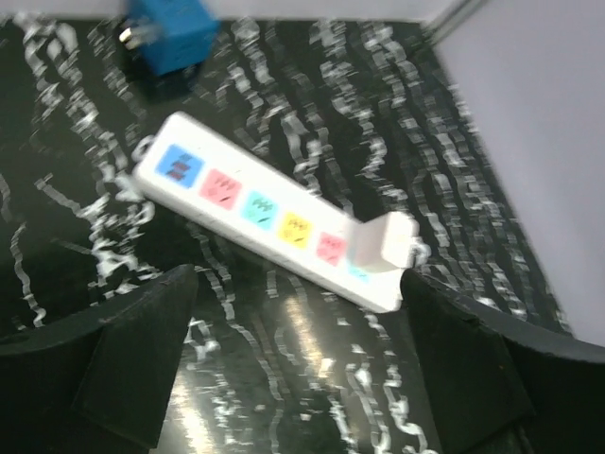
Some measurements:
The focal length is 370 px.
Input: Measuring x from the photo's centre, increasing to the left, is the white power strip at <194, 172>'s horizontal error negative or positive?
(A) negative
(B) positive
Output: (B)
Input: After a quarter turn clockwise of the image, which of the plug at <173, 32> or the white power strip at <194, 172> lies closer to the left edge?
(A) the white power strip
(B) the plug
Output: (A)
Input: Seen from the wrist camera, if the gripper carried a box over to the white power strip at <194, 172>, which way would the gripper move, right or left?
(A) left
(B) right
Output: (A)
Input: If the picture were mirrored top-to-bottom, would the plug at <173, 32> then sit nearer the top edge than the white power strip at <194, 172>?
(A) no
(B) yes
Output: (A)
